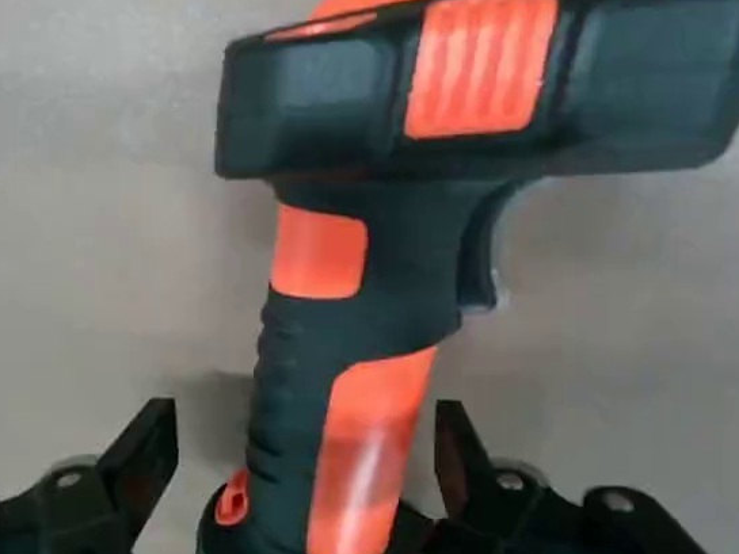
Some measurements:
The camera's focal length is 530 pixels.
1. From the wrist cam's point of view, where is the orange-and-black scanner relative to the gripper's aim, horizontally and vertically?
Right 0.019 m, up 0.081 m
